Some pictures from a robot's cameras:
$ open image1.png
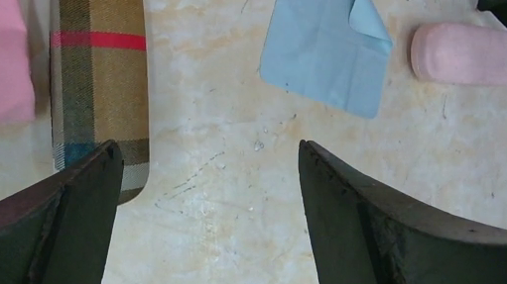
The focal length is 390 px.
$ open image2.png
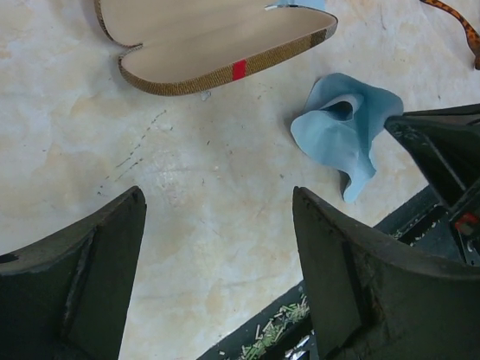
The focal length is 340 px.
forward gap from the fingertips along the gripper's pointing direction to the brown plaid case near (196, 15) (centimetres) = 14.4
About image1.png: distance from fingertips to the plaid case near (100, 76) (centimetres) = 11.9
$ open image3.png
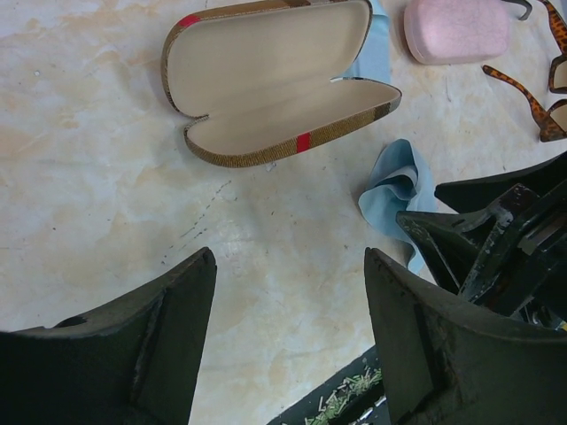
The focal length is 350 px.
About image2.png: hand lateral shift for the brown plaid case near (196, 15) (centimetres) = 1.7 left
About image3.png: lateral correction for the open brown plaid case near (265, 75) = left
